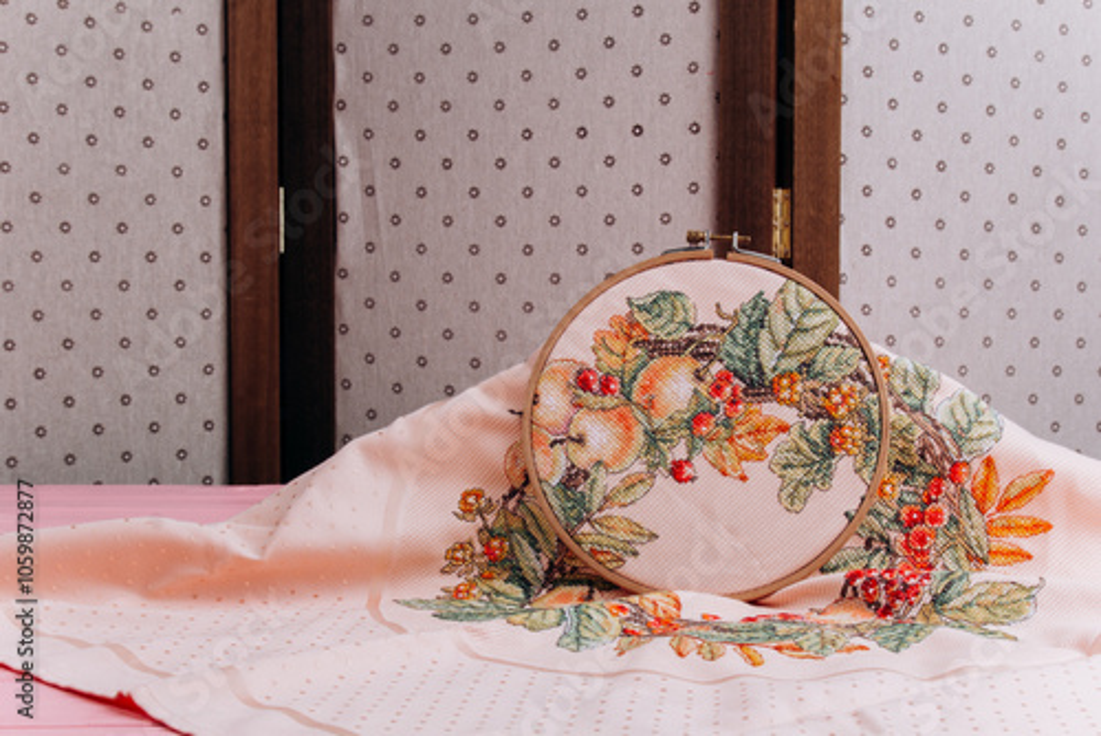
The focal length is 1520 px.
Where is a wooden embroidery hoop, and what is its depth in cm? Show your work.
Location: (738, 269)
Endpoints: (663, 256), (760, 596)
Size in pixels = sqrt((760 - 663)^2 + (596 - 256)^2) = 354 px
Actual size ≈ 19.7 cm
Distance from the camera = focal length * actual size / size in pixels = 1520 * 19.7 / 354 = 84.6 cm
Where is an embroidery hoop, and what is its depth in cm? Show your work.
Location: (712, 505)
Endpoints: (527, 448), (888, 413)
Size in pixels = sqrt((888 - 527)^2 + (448 - 413)^2) = 363 px
Actual size ≈ 19.6 cm
Distance from the camera = focal length * actual size / size in pixels = 1520 * 19.6 / 363 = 82.1 cm
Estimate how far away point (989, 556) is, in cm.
82.5
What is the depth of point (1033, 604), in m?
0.76
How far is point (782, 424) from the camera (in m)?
0.82
